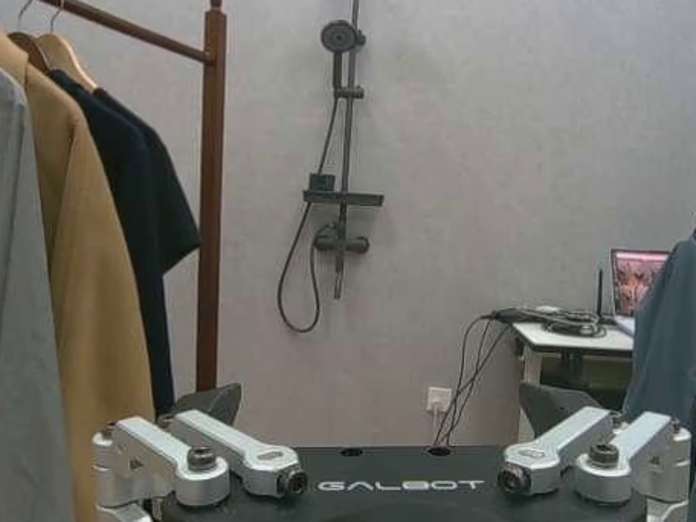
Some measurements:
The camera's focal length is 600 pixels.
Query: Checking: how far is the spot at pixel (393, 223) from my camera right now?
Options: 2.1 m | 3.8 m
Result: 2.1 m
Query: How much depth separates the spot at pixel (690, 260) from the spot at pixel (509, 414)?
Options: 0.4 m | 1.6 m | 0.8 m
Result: 0.8 m
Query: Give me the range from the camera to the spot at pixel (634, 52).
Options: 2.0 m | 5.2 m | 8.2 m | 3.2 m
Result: 2.0 m
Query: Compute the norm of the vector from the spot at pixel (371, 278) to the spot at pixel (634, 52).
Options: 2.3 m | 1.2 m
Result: 1.2 m
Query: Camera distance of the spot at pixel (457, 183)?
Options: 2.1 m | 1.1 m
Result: 2.1 m
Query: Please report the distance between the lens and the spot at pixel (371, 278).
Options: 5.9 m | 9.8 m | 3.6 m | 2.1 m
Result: 2.1 m
